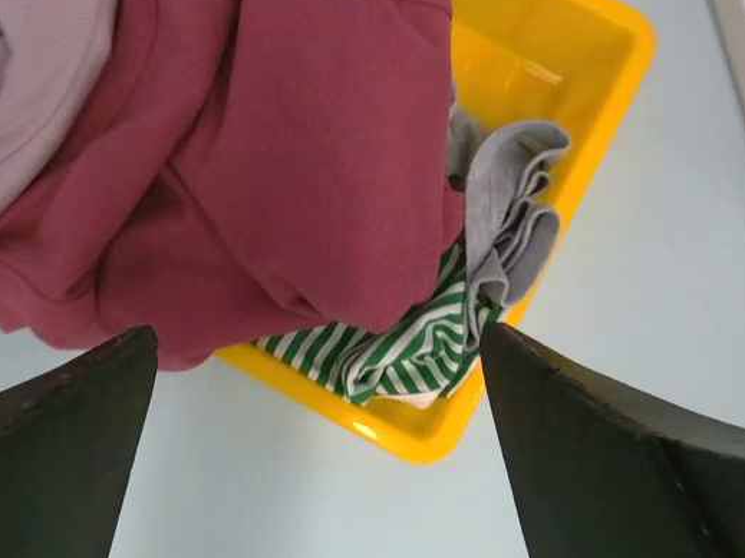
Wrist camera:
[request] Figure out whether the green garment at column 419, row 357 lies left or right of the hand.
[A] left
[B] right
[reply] [B] right
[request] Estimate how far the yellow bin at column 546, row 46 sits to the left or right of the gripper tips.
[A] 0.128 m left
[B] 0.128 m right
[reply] [B] 0.128 m right
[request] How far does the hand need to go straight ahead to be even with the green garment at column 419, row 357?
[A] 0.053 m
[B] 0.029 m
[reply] [A] 0.053 m
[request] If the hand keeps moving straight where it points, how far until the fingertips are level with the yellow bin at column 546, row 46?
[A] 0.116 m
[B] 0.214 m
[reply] [B] 0.214 m
